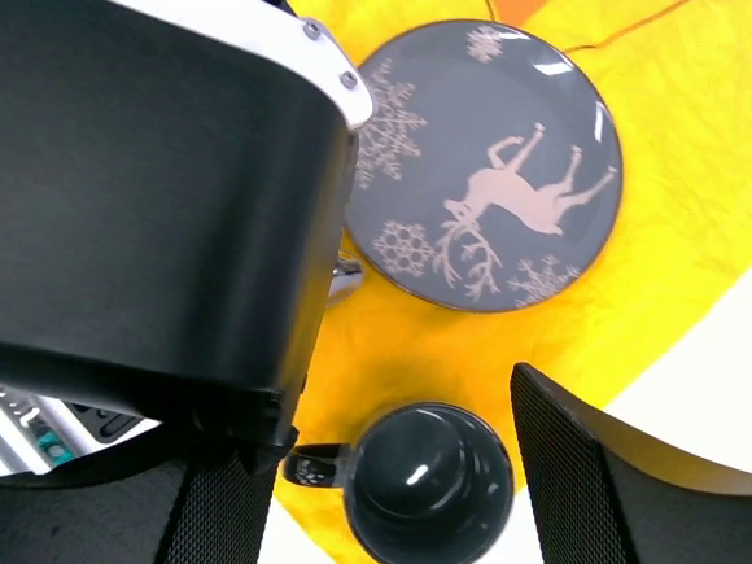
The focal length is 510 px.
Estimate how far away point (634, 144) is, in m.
0.386
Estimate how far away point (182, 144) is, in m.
0.059
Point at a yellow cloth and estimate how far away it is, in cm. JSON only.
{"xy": [709, 90], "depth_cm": 40.6}
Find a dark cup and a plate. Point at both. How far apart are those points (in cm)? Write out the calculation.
Dark cup: at (424, 480), depth ≈ 33.9 cm
Plate: at (485, 201), depth ≈ 36.8 cm
Difference in the image plane ≈ 19.8 cm
Depth difference = 36.8 − 33.9 = 2.9 cm
Total distance = √(difference in the image plane² + depth difference²) = √(19.8² + 2.9²) = 20.0 cm
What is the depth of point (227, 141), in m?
0.060
